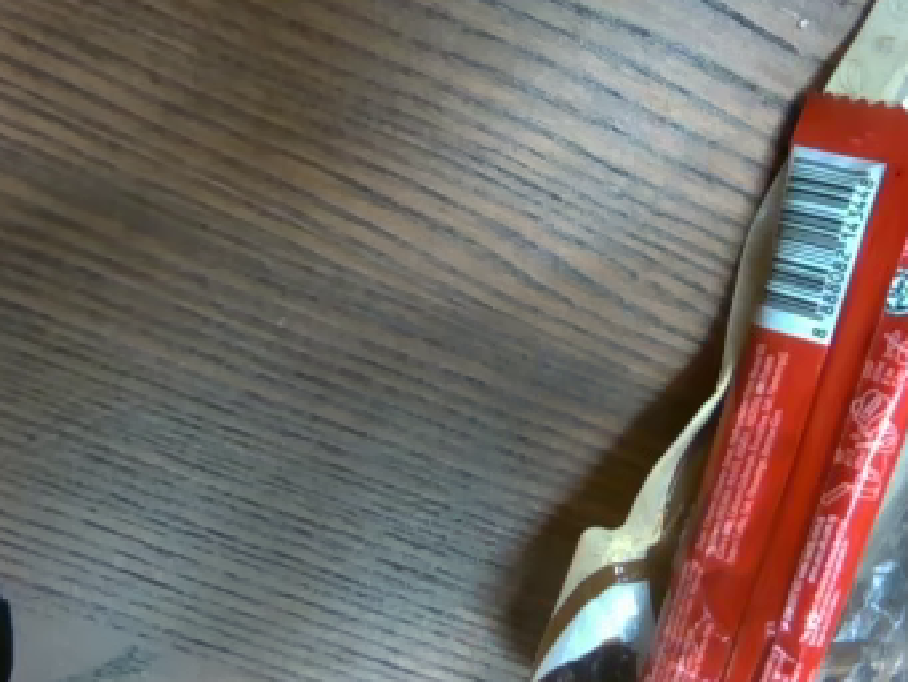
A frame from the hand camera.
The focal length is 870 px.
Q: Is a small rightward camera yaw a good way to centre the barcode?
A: yes
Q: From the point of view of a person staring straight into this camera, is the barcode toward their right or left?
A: left
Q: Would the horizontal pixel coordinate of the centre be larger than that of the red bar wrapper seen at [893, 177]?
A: no
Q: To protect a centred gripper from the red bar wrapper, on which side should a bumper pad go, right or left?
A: right
